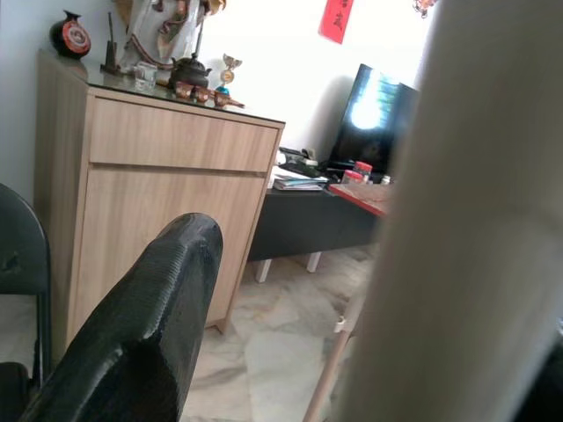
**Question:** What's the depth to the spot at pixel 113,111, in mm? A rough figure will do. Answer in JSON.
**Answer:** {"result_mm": 832}

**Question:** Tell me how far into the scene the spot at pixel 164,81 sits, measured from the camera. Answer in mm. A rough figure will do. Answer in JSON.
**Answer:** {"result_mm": 1105}

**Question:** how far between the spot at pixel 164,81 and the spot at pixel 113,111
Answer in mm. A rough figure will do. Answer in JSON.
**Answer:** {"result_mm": 326}

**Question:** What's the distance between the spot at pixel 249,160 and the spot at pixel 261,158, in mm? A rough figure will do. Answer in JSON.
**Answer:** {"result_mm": 50}

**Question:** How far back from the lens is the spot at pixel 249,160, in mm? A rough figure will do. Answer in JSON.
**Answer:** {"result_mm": 1121}

